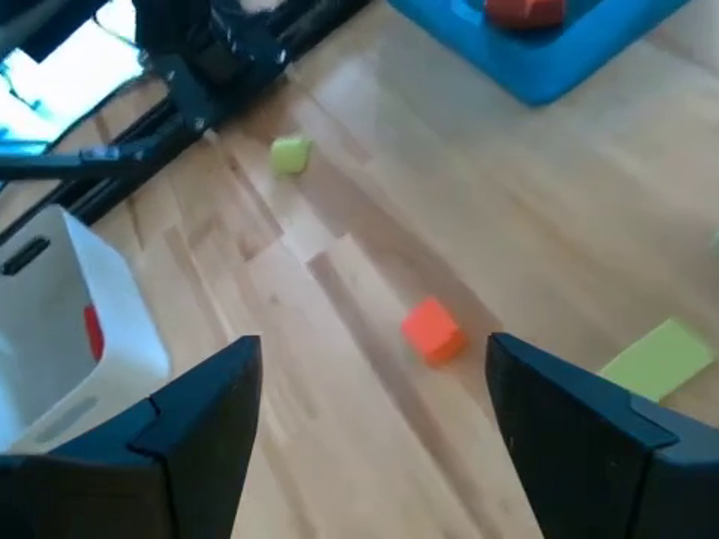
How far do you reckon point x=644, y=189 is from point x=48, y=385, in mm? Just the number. 516
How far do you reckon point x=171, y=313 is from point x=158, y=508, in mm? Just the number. 401
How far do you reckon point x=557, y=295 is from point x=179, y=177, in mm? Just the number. 387
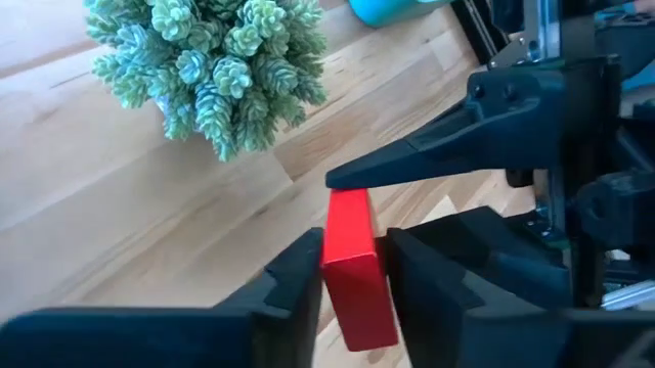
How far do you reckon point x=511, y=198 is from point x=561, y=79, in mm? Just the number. 471
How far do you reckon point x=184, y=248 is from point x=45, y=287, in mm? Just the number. 90
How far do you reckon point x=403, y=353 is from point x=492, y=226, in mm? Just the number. 279
